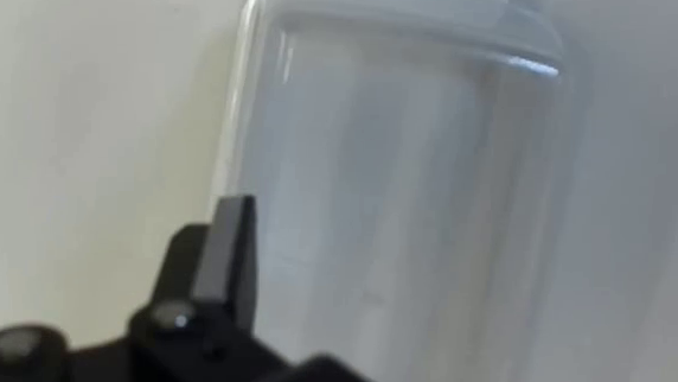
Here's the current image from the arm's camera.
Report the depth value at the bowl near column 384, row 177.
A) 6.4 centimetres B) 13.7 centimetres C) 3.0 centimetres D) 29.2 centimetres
D
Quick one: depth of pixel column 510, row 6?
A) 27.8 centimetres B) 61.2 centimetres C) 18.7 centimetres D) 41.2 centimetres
A
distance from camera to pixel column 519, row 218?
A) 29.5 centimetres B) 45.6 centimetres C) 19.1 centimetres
A
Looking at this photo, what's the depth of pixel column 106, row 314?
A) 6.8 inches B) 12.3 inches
B
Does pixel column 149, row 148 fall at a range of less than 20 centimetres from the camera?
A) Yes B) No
B
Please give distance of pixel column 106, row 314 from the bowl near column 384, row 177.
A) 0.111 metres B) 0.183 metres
A
